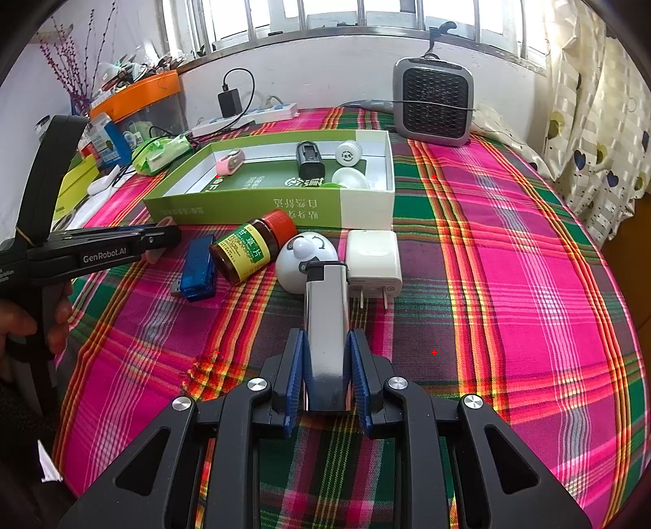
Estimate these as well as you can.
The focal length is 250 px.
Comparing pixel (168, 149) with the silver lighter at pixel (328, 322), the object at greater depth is pixel (168, 149).
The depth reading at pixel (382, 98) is 47.9 cm.
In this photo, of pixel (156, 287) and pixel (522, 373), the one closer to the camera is pixel (522, 373).
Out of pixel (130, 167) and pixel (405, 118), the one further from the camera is pixel (130, 167).
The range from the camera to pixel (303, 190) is 16.7 cm.
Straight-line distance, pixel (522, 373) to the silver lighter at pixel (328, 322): 11.6 cm.
